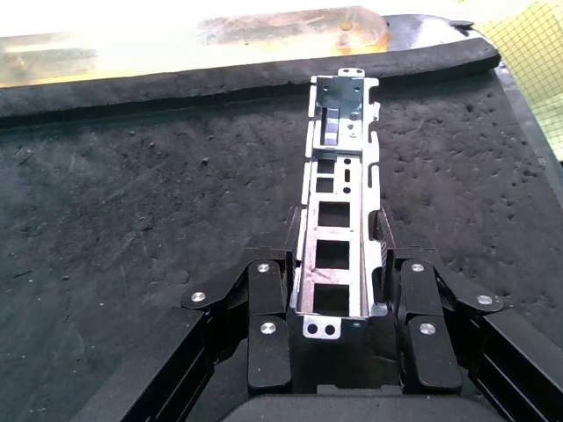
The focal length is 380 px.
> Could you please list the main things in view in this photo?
Metal bracket, black gripper fingers, dark pitted surface, yellowish gridded area
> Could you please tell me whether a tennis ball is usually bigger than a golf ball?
Yes, a tennis ball is usually bigger than a golf ball.
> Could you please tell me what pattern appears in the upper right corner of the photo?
There is a grid of thin crossing lines there.
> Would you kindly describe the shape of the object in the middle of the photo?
It is long and narrow, with several roughly rectangular openings along its length.
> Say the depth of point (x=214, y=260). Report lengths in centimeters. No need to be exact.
18
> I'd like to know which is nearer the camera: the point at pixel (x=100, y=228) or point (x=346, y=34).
point at pixel (x=100, y=228)
